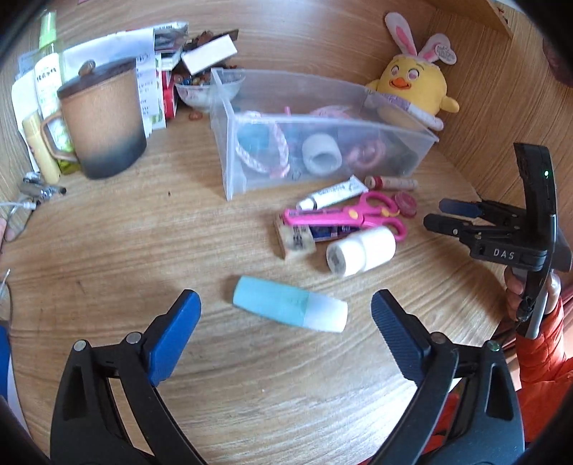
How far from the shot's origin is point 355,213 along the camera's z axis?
0.18 meters

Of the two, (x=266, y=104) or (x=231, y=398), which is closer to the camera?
(x=231, y=398)

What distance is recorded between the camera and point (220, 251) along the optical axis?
15.3 cm

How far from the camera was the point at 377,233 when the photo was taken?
0.503ft

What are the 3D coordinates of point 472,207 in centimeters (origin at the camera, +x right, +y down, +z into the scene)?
(22.1, -2.8, 19.1)

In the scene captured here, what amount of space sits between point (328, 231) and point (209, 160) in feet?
0.47

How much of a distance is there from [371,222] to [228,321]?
0.454 feet

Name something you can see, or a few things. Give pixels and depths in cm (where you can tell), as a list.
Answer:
- brown lidded mug (104, 118)
- light-blue tube (290, 309): 12.3 cm
- small eraser block (295, 239): 15.8 cm
- bead bowl (201, 89): 22.6 cm
- orange sleeve (544, 357)

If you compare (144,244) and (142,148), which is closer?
(144,244)

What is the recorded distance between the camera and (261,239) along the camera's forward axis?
166 mm

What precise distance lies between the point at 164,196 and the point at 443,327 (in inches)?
10.73

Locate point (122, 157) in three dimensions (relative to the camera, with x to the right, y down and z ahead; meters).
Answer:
(-0.167, -0.075, 0.169)

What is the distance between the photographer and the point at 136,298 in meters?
0.12

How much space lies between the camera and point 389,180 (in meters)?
0.23

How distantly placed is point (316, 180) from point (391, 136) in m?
0.09

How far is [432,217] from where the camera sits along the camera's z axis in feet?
0.61

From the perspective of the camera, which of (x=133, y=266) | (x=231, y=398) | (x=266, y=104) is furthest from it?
(x=266, y=104)

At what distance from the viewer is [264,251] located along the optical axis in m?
0.16
